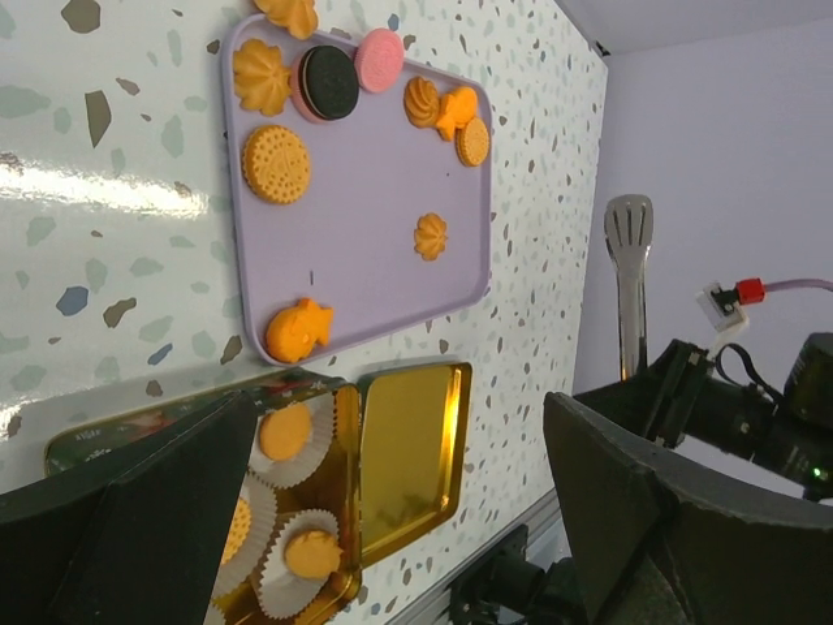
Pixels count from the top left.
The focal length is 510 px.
The orange cookie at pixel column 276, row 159 won't move. To reach it, does the lid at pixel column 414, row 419 go up or down in the image?
up
In the wrist camera image, does the orange cookie need to be moved right or left to be at the lid?
right
If the gripper stays put, must the purple tray at pixel column 336, row 248 move to the right to align with it?
yep
Would getting the orange cookie to the lid involve moving it closer to the camera or farther from the camera?
farther
vertically in the picture, does the lid go down or up to reach the purple tray at pixel column 336, row 248?
up
